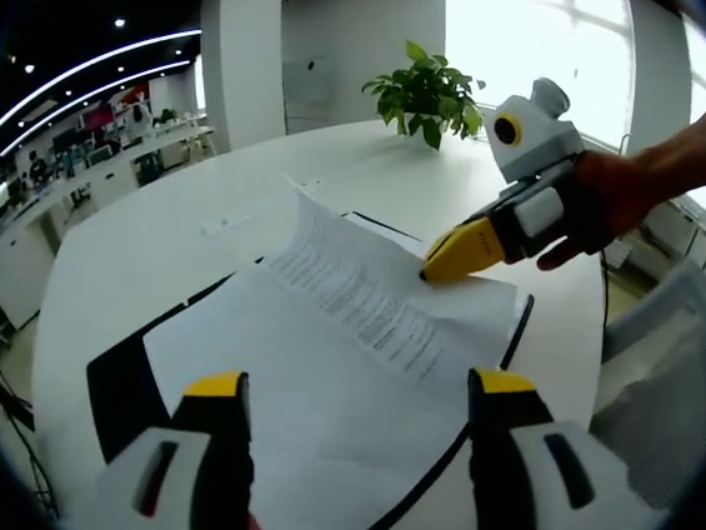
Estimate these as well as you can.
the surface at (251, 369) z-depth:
21.5 cm.
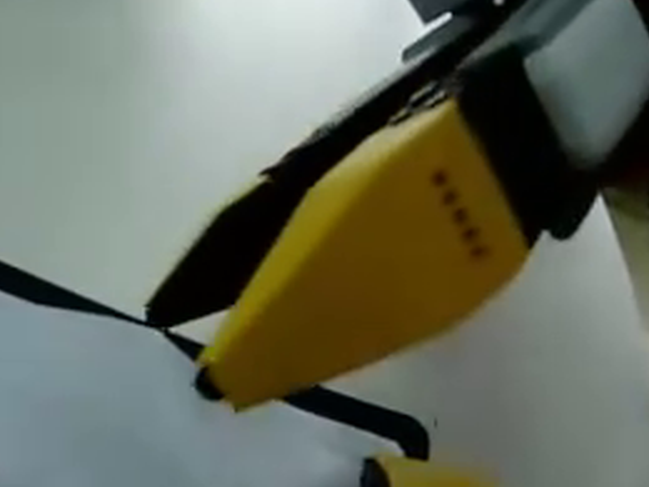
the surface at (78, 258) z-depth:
16.9 cm.
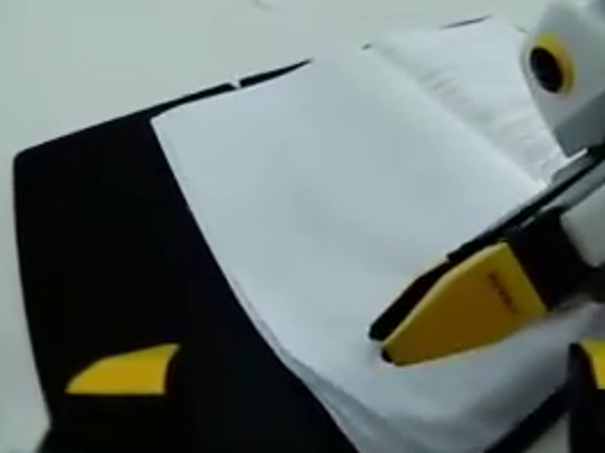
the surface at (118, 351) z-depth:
21.6 cm.
